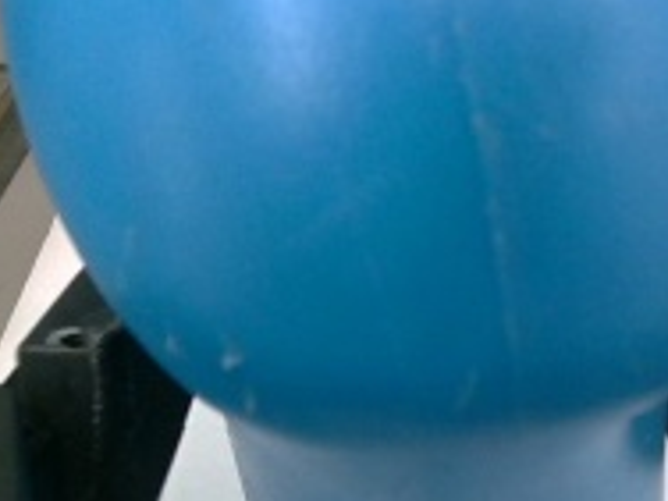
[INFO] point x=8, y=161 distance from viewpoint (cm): 150
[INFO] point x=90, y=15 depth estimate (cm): 5
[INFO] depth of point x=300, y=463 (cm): 7
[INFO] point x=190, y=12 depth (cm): 5
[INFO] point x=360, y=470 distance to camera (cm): 6
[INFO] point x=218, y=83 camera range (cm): 5
